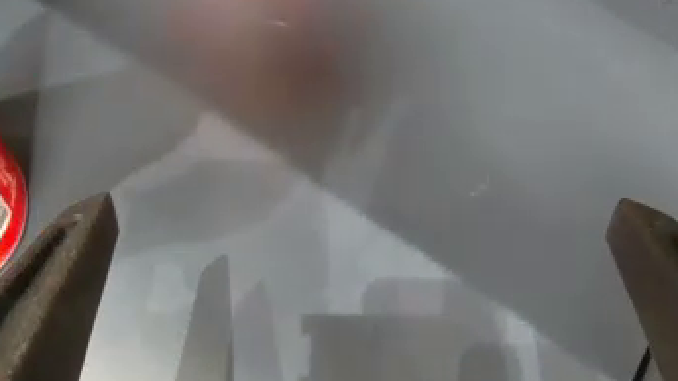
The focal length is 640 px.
Measured from the camera, the point at (651, 150) is 25.6 centimeters away.
In this image, the depth of the point at (511, 122) is roughly 25.1 centimeters.
Along the camera's viewing axis, the point at (299, 167) is 22.4 centimeters out.
Relative to the camera, the point at (411, 118) sits at a depth of 24.3 centimeters.
